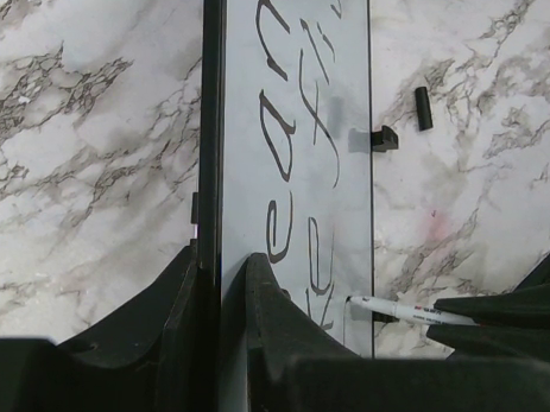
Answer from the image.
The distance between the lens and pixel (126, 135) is 37cm.
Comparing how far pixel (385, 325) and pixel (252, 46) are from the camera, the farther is pixel (385, 325).
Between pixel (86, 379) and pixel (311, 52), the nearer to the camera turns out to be pixel (86, 379).
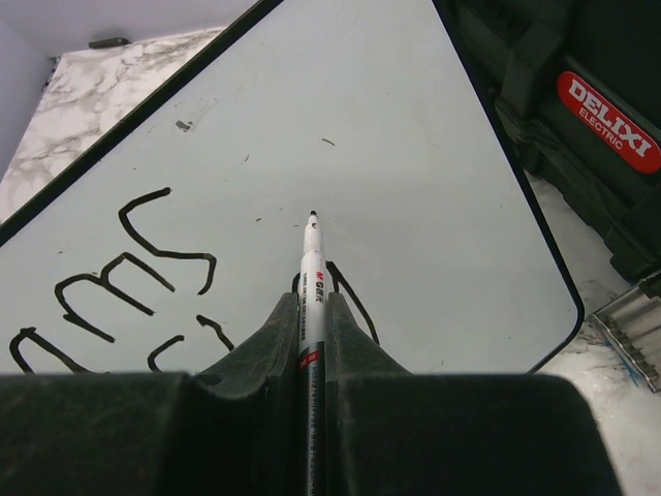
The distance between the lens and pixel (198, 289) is 19cm.
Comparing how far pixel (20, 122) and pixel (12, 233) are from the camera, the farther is pixel (20, 122).
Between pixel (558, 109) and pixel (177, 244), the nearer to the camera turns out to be pixel (177, 244).
